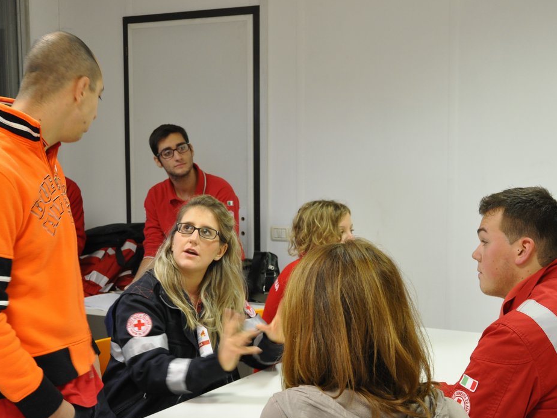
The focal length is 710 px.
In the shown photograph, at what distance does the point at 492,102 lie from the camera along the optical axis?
3929mm

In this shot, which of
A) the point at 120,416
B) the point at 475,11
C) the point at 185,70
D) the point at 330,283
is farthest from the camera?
the point at 185,70

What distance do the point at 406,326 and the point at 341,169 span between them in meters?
3.30

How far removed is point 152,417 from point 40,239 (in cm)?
66

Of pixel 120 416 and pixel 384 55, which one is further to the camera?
pixel 384 55

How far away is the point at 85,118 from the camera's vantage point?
1.84 m

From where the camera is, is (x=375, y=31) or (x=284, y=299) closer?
(x=284, y=299)

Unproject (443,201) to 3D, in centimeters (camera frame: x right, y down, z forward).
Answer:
(96, -4, 409)

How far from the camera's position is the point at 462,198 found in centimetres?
403

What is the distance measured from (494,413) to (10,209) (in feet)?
3.66

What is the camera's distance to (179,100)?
4.97m

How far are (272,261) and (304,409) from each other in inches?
134

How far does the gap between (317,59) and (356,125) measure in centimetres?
50

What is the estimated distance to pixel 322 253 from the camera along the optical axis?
122 centimetres

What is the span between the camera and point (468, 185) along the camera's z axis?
4012 mm

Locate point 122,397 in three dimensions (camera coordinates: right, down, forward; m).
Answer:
(-0.50, 0.60, 2.27)

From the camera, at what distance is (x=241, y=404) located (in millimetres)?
2178

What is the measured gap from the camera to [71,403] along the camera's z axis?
5.78 feet

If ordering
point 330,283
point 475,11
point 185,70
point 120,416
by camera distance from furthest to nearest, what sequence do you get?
point 185,70 → point 475,11 → point 120,416 → point 330,283

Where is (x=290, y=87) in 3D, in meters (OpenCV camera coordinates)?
(0.08, -0.77, 4.60)

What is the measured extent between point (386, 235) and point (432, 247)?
0.30m

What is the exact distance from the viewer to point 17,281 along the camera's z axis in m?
1.65

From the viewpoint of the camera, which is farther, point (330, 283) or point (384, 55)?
point (384, 55)
